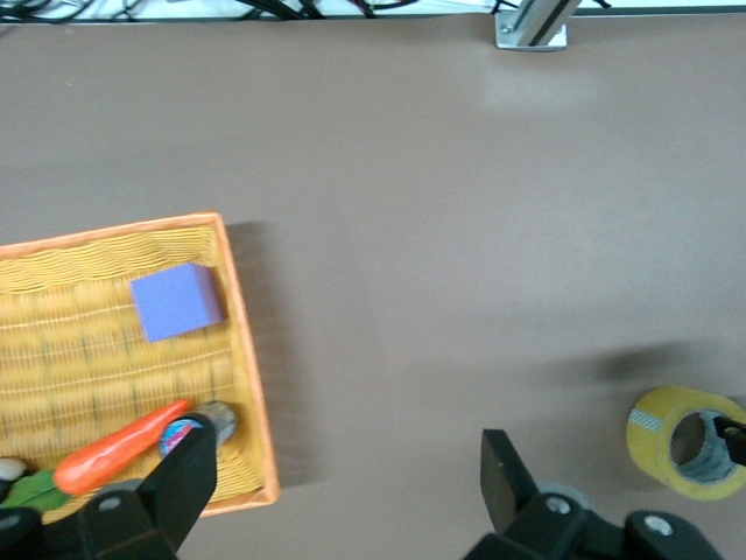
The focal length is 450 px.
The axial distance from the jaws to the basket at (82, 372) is 307 mm.
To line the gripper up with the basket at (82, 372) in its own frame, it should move 303 mm left and 58 mm down.
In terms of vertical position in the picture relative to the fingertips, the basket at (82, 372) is further up.
